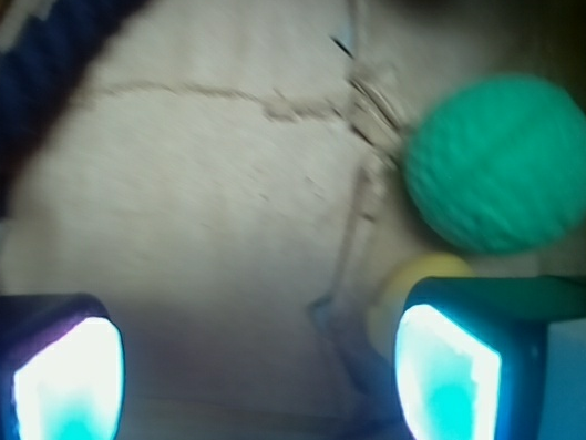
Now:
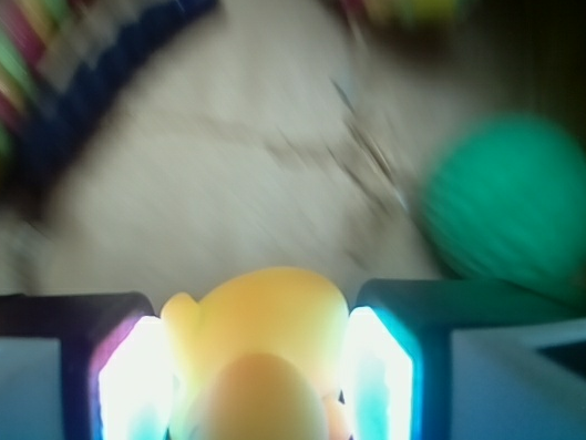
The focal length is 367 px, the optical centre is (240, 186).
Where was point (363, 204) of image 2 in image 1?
[376, 165]
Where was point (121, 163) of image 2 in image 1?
[91, 135]
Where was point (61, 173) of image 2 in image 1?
[18, 151]
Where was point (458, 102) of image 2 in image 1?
[464, 50]
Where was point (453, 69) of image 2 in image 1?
[456, 15]
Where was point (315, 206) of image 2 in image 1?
[320, 171]
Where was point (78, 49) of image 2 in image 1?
[29, 1]
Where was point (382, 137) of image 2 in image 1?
[388, 91]
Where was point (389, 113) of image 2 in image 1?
[394, 64]
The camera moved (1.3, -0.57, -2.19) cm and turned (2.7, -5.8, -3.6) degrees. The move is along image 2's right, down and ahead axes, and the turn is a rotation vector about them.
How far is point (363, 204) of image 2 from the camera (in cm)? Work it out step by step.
Match in image 1: (376, 165)
Lens distortion: small
With the camera's turn undone = (376, 165) rotated by (-2.7, 5.8, 3.6) degrees = (420, 192)
Disparity in x = 420 - 363 = 57 px
Pixels from centre = 420 - 240 = 180 px
Depth = (focal length × move right - pixels from centre × move ahead) / disparity = (367 × 1.3 - 180 × (-2.19)) / 57 = (477.1 - (-394.2)) / 57 = 871.3 / 57 = 15.3 cm
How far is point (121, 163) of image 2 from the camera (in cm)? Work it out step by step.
Match in image 1: (91, 135)
Lens distortion: small
With the camera's turn undone = (91, 135) rotated by (-2.7, 5.8, 3.6) degrees = (136, 146)
Disparity in y = 146 - 163 = -17 px
Pixels from centre = 146 - 186 = -40 px
Depth = (focal length × move down - pixels from centre × move ahead) / disparity = (367 × (-0.57) - (-40) × (-2.19)) / (-17) = (-209.19 - 87.6) / (-17) = -296.79 / (-17) = 17.5 cm
